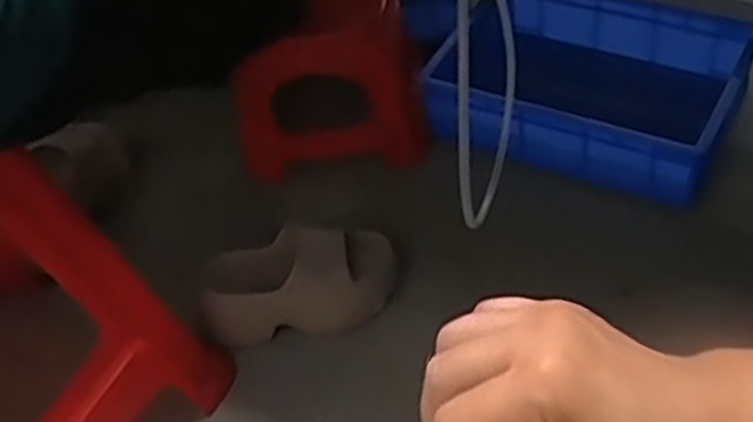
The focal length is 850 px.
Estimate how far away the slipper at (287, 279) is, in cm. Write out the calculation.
Edges: (199, 297), (398, 267)
Actual size across the view ~ 24.0 cm
Size in the image = sqrt((398 - 199)**2 + (297 - 267)**2) = 201 px
Depth = focal length * actual size / size in the image = 850 * 24.0 / 201 = 101.5 cm
